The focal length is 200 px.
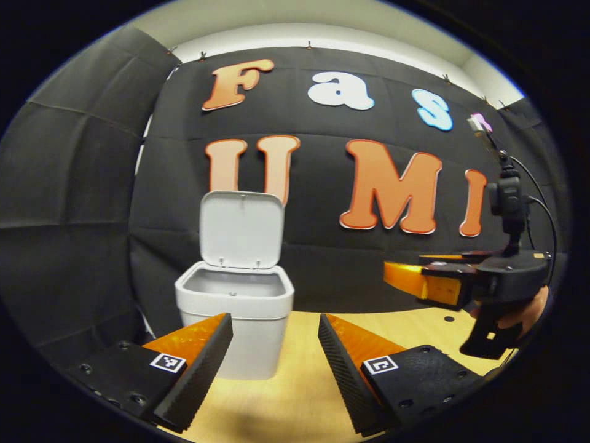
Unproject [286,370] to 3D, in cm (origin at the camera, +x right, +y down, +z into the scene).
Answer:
(-1.0, 46.0, 39.2)

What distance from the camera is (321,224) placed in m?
0.624

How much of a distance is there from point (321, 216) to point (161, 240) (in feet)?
1.918

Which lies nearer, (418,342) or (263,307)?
(263,307)

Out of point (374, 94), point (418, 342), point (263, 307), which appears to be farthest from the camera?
point (374, 94)

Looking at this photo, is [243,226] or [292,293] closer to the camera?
[292,293]

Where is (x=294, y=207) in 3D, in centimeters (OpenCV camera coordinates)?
(-0.1, -5.2, 62.2)

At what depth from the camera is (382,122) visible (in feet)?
1.853

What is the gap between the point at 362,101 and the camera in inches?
22.19

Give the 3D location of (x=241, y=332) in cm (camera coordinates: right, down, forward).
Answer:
(-9.3, 22.9, 29.4)

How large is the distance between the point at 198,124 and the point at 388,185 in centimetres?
75.4

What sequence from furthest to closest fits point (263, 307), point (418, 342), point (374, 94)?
1. point (374, 94)
2. point (418, 342)
3. point (263, 307)

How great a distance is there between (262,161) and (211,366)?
2.114ft

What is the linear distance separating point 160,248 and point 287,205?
510mm

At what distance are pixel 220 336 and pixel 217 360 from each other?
0.069ft

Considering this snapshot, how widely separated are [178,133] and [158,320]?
898 mm

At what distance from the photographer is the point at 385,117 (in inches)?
22.10

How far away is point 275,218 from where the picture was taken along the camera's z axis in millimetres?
497

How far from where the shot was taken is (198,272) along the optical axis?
435mm

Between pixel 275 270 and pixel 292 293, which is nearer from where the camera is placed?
pixel 292 293

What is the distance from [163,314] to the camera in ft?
1.960

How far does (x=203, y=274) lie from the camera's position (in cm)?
45.9

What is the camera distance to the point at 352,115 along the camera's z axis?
572 millimetres
